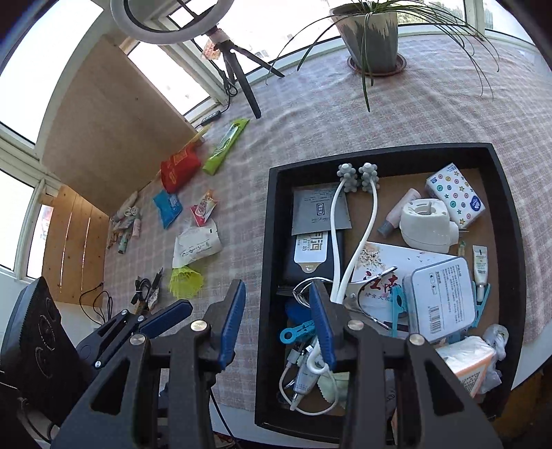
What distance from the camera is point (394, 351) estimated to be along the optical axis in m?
0.064

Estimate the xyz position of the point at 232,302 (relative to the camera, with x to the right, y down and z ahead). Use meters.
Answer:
(-0.021, 0.034, 0.096)

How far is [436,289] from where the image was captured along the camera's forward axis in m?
0.139

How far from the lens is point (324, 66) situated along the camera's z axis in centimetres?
37.9

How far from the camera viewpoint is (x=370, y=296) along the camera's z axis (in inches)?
7.55

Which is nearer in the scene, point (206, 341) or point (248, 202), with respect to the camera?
point (206, 341)

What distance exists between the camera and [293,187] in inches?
11.76

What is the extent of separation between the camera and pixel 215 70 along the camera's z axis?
0.413m

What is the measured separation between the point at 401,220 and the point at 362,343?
17.3 centimetres

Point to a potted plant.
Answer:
(373, 38)

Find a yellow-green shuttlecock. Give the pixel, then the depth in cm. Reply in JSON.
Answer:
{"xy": [186, 282], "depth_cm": 32.7}

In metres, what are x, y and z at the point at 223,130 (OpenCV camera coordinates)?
(-0.124, -0.235, 0.450)

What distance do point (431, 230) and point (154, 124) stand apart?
1.841 ft

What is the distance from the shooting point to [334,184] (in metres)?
0.266

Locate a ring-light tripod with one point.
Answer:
[238,73]

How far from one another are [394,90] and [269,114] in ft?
0.842

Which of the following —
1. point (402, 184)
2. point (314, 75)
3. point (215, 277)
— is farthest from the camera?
point (314, 75)

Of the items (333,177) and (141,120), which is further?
(141,120)

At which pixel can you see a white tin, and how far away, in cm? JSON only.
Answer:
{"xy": [438, 297], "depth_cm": 13.6}

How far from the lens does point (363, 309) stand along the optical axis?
19.1 cm

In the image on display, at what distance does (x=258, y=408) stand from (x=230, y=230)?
0.272m

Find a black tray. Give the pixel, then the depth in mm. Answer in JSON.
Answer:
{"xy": [380, 159], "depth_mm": 228}

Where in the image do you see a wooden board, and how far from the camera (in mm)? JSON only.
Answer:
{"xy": [114, 131], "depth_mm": 386}
